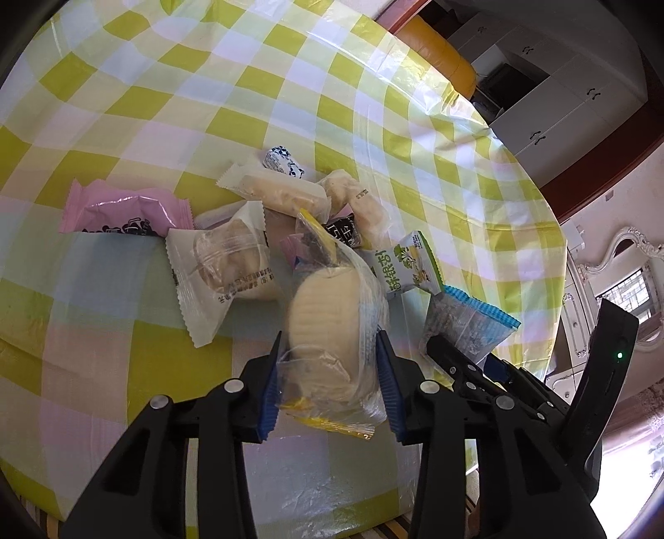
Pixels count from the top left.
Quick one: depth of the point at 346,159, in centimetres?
27.6 centimetres.

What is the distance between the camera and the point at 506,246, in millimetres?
383 millimetres.

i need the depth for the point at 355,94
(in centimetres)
32.6 centimetres.

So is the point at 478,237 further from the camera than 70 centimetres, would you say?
No.

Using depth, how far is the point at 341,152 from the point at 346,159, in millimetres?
12 millimetres.

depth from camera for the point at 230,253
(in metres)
0.115 metres.

